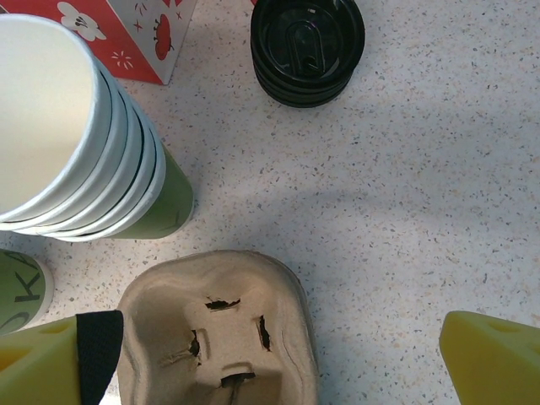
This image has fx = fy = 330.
[request] Please report the left/right offset of the black lid from the gripper. Use cm. Just the number. Count left as positive.
[reply] -2.6
[request] My camera shows the black lid; should I move up or down in this frame to point straight at it?
[reply] up
[request] How deep is the black lid relative to the fingertips, in the gripper's pointing direction, in cm? Just the number.
[reply] 22.4
